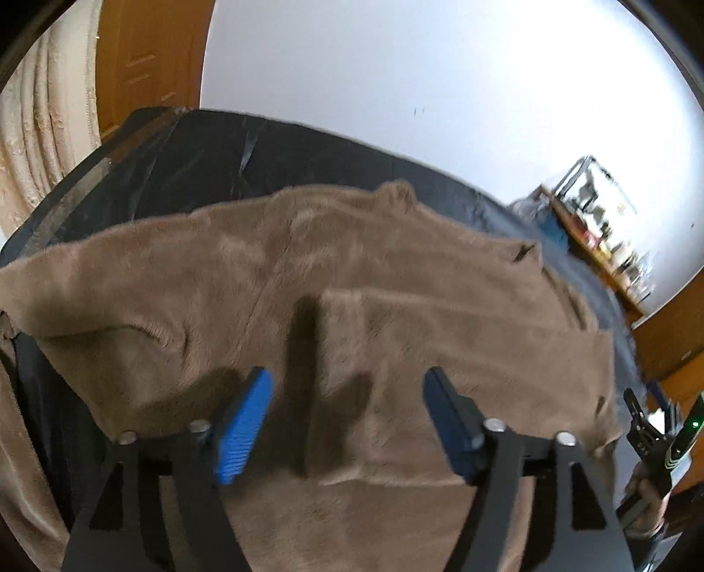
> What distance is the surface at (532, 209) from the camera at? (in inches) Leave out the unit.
51.6
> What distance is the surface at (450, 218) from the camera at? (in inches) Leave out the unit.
12.8
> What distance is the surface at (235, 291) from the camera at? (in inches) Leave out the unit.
5.9
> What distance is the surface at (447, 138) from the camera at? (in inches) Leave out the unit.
47.1
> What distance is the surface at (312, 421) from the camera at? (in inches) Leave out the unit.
4.8
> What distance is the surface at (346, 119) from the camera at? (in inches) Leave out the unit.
47.5
